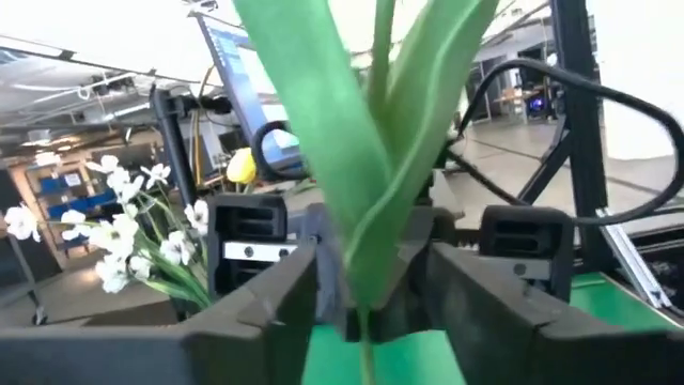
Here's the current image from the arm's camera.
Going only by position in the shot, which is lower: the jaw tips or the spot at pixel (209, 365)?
the spot at pixel (209, 365)

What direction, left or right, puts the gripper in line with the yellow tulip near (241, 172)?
left

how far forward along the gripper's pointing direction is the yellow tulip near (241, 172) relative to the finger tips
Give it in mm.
309

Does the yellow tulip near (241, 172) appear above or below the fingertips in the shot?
above

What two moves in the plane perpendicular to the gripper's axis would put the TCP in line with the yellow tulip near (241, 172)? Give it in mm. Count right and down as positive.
[-138, 62]

